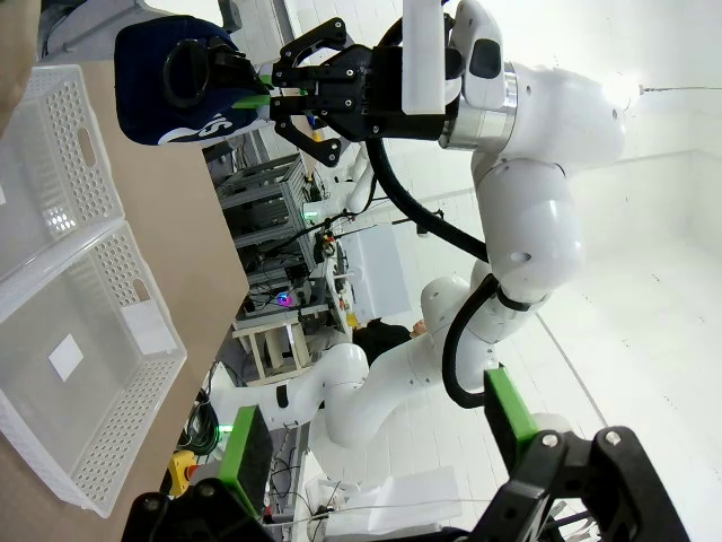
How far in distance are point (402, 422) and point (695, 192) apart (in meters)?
4.60

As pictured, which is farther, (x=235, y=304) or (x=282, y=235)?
(x=282, y=235)

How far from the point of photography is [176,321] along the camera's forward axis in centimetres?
65.9

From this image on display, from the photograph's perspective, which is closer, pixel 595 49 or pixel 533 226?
pixel 533 226

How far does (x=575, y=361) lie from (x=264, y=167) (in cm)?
316.8

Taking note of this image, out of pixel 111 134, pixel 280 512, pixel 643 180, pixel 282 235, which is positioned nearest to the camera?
pixel 111 134

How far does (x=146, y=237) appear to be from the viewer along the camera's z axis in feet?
2.01

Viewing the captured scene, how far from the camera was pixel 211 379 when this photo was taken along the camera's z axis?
93.3 cm

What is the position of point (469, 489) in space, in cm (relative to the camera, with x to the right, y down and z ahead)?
(74.7, 146.2, 251.0)

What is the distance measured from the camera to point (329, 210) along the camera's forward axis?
2646 mm

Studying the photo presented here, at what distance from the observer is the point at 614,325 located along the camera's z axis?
3.54 m

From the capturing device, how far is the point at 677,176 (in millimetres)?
3858

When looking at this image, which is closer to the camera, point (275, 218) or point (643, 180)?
point (275, 218)

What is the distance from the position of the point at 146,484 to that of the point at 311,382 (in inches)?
19.45

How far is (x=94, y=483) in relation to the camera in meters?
0.33

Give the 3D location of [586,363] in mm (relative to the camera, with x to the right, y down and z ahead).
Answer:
(2038, 774, 3292)

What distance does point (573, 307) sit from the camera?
3996 mm

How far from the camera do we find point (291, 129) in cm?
31.1

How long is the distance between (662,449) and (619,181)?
3050 mm

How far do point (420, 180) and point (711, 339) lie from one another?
3363 mm

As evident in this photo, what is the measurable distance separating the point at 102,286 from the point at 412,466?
284.3cm

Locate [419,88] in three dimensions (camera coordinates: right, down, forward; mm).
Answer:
(33, -108, 216)

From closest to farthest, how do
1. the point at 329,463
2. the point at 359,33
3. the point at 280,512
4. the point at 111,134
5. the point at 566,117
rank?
the point at 566,117
the point at 111,134
the point at 280,512
the point at 329,463
the point at 359,33
